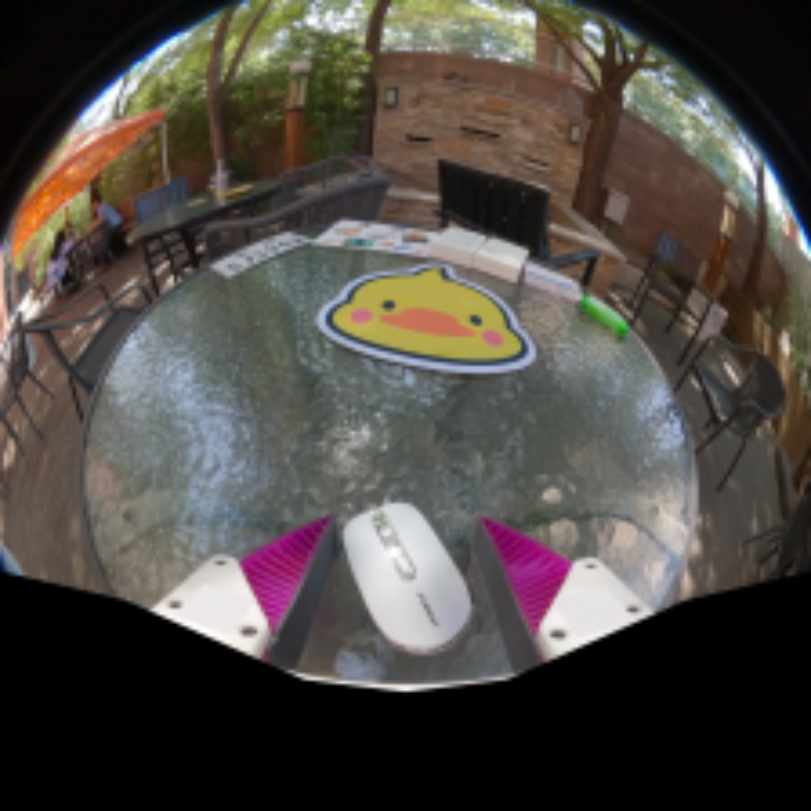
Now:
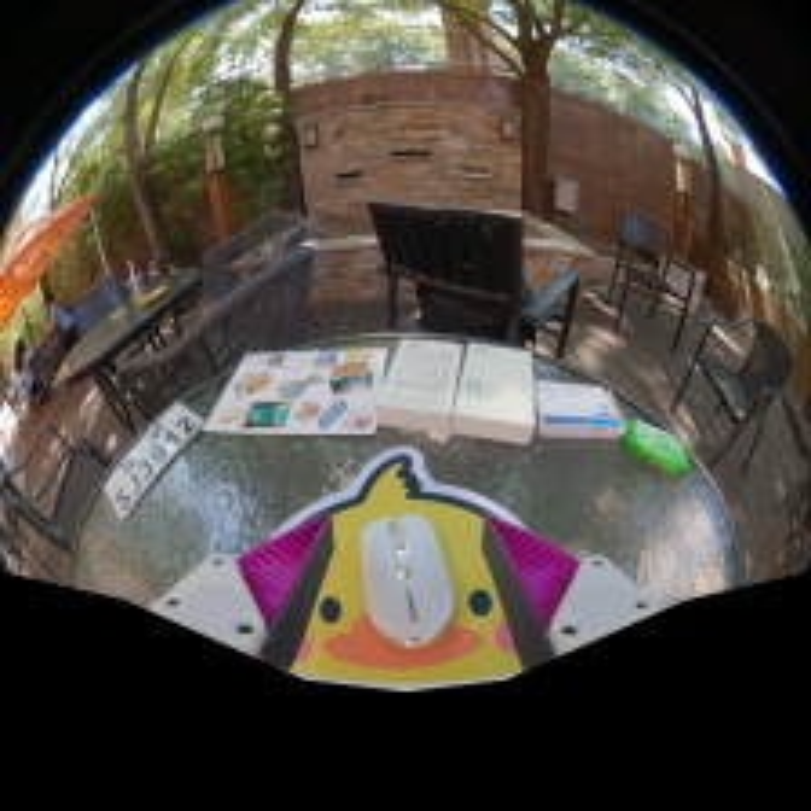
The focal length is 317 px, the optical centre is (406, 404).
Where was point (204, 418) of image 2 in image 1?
[311, 238]
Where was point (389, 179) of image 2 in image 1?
[454, 150]
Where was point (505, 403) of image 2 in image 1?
[505, 258]
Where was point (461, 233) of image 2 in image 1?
[504, 193]
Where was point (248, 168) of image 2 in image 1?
[325, 112]
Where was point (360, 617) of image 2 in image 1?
[406, 310]
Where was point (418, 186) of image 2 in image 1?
[480, 163]
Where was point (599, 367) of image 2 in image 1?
hidden
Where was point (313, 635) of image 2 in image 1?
[375, 313]
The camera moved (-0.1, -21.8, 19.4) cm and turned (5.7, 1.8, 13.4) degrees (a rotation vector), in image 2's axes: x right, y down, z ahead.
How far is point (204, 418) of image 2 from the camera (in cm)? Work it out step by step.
Same point in image 1: (311, 238)
Lens distortion: too large to triangulate
Depth ≈ 33.3 cm
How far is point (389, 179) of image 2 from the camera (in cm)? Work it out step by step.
Same point in image 1: (454, 150)
Lens distortion: too large to triangulate
Depth ≈ 297.1 cm
